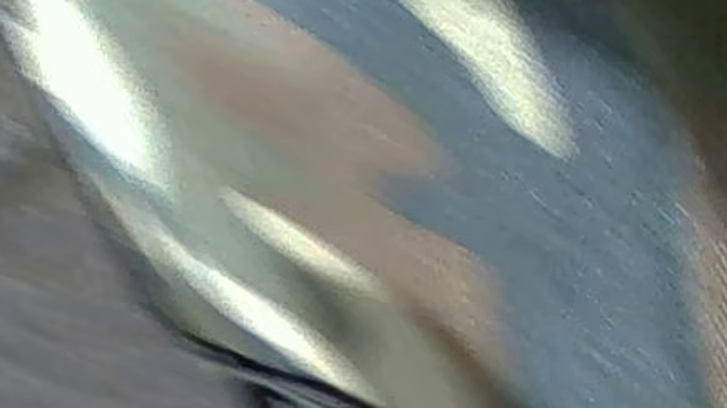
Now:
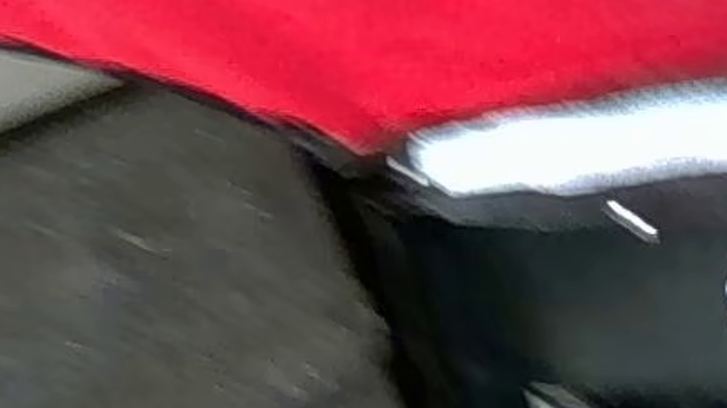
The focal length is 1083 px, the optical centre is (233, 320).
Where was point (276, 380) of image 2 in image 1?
out of view
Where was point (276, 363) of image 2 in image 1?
out of view
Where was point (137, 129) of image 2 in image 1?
out of view
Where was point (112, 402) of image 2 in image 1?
out of view
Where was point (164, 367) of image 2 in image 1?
out of view
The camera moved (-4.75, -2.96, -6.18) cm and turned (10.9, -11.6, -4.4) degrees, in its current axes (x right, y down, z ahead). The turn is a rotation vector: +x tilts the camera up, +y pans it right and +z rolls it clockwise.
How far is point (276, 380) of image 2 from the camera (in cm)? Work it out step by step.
In image 1: out of view, so can't triangulate
Estimated depth ≈ 74.5 cm
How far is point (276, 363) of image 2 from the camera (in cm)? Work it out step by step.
In image 1: out of view, so can't triangulate
Estimated depth ≈ 74.5 cm
